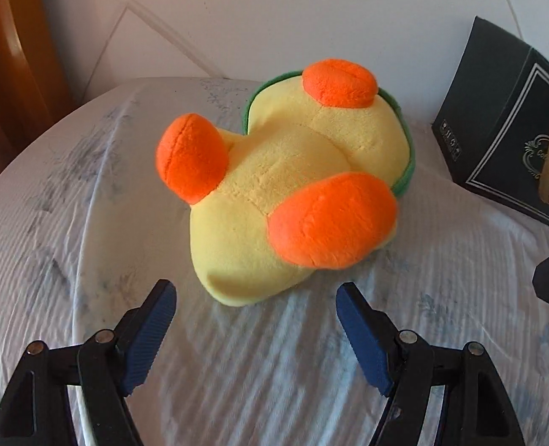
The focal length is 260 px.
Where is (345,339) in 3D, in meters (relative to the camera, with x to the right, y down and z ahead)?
(0.045, 0.072, 0.146)

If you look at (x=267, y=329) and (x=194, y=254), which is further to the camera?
(x=267, y=329)

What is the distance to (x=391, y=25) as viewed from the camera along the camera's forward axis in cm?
21.1

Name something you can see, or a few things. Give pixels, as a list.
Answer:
- plush duck (289, 192)

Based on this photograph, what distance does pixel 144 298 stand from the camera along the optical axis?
0.484ft

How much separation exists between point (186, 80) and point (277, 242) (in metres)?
0.319

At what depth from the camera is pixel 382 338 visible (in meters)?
0.074

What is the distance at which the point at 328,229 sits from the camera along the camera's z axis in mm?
82

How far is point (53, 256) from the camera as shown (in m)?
0.152

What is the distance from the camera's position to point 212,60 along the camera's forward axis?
29.2 cm

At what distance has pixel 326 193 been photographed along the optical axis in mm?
83

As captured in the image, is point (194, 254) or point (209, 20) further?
point (209, 20)

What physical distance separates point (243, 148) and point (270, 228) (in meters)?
0.046

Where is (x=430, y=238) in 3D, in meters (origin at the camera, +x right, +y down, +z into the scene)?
(0.132, 0.014, 0.192)

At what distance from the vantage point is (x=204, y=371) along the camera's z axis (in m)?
0.128

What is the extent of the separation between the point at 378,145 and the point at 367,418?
0.160 metres

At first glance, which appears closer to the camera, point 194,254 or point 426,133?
point 194,254

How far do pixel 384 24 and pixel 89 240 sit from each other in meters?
0.364
